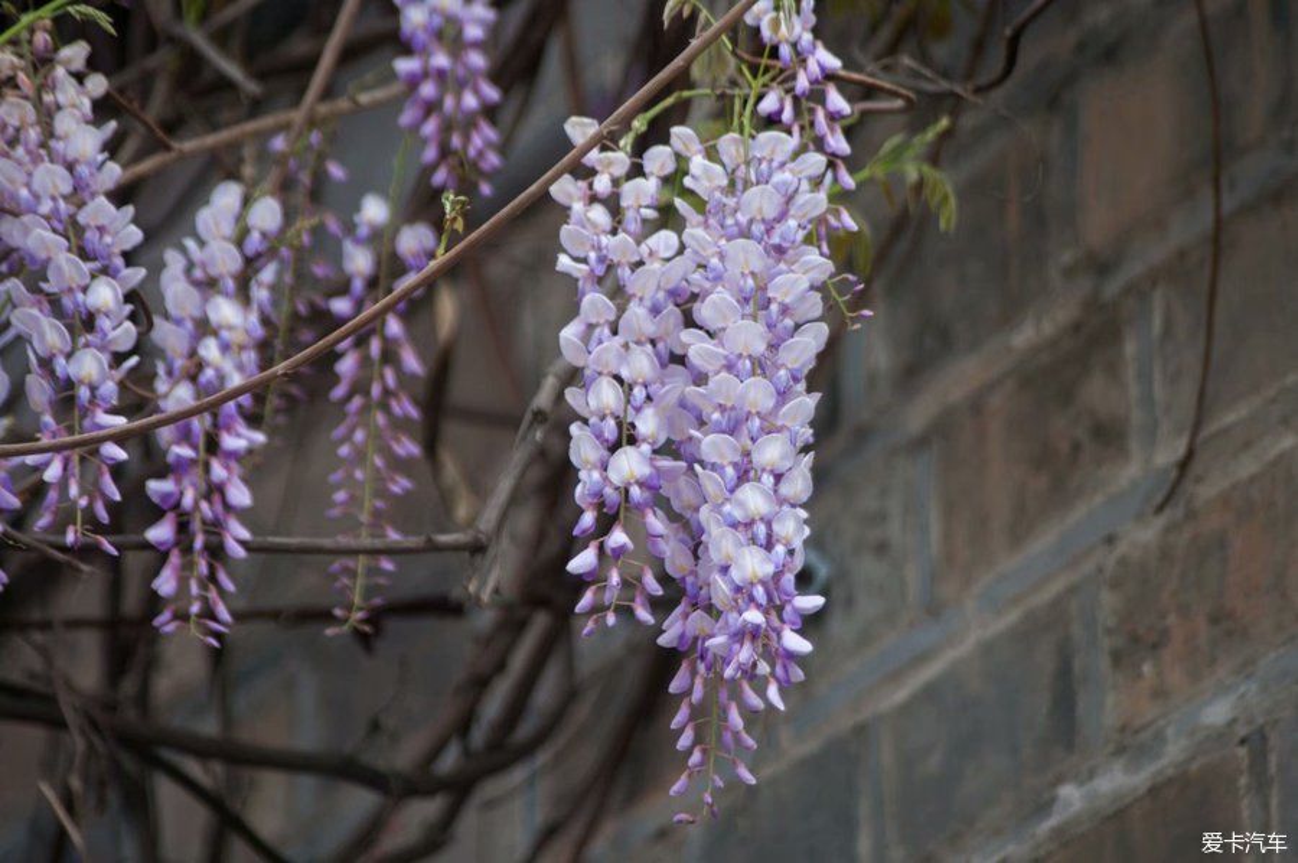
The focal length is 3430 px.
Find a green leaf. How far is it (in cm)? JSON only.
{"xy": [915, 172], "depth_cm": 145.8}
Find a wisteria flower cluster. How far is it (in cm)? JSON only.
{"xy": [193, 373], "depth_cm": 139.5}
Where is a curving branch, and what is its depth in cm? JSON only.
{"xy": [273, 541], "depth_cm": 129.9}
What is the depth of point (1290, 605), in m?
1.434
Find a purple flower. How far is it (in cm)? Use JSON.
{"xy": [620, 368], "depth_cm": 125.6}
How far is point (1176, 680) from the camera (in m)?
1.477
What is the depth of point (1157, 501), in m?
1.518
